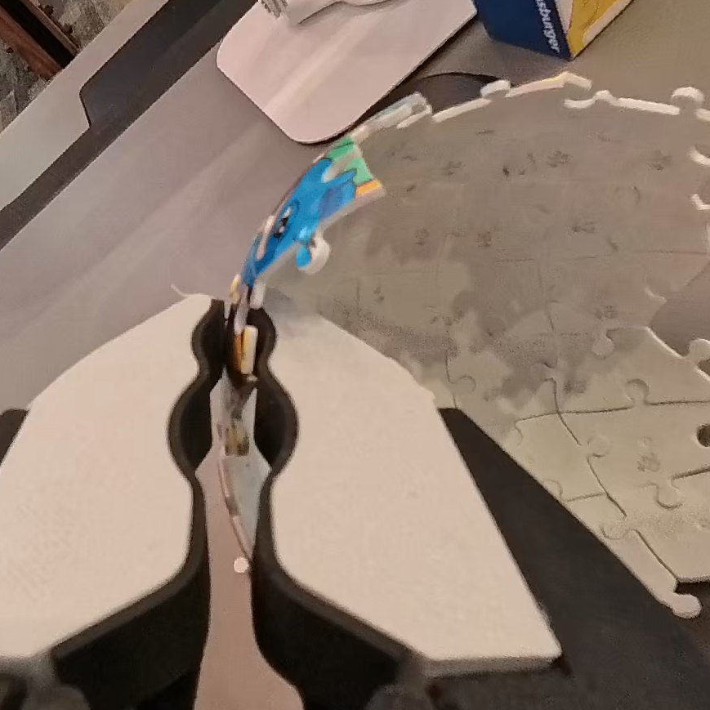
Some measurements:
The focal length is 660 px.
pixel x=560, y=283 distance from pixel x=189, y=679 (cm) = 17.4
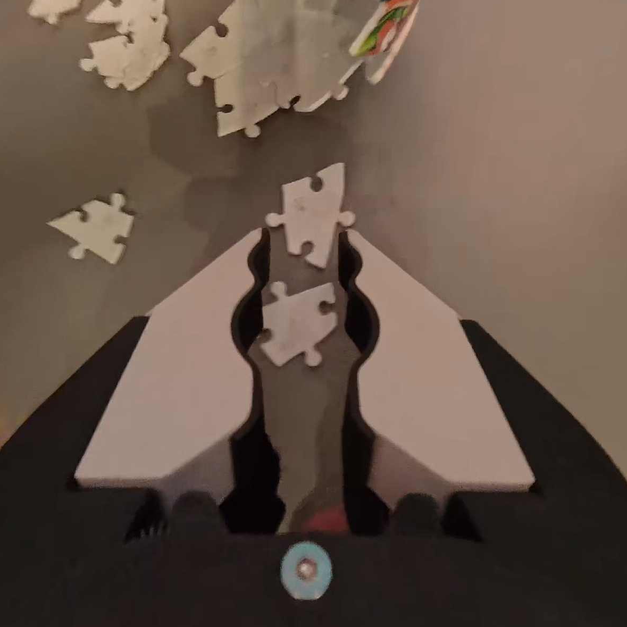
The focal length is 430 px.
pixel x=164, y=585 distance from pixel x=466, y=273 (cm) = 13.2
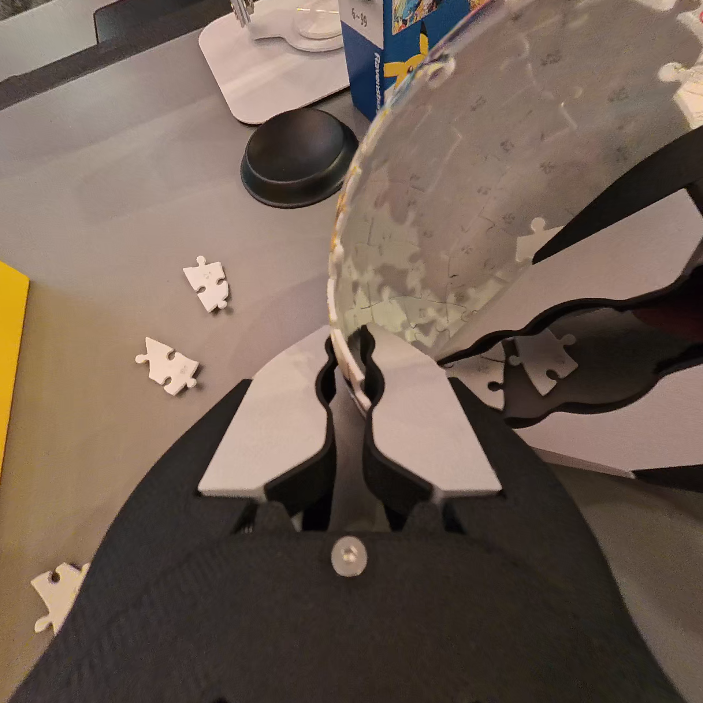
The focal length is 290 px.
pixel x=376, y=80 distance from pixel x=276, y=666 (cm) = 27.0
